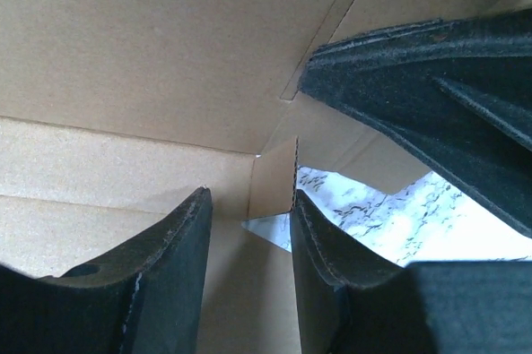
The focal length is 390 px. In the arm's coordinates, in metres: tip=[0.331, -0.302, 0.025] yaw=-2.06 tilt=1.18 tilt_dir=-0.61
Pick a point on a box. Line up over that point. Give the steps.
Box: pixel (97, 49)
Spot straight below the gripper: (247, 198)
Offset right in the picture ≈ -0.054 m
Offset up in the picture ≈ 0.033 m
Picture right, in the arm's axes = (cos(yaw), sin(yaw)) = (cos(-2.06), sin(-2.06)) = (-0.470, -0.883)
Picture up, in the arm's axes = (-sin(yaw), cos(yaw)) = (0.883, -0.470)
Move = offset right * picture right + offset up * picture up = -0.054 * (-0.470, -0.883) + 0.033 * (0.883, -0.470) = (0.055, 0.032) m
Goal = tip + move = (0.331, -0.302) + (0.055, 0.032) = (0.386, -0.270) m
Length of the move = sqrt(0.055^2 + 0.032^2) = 0.064 m
Already lined up (within 0.02 m)? 0.064 >= 0.02, so no
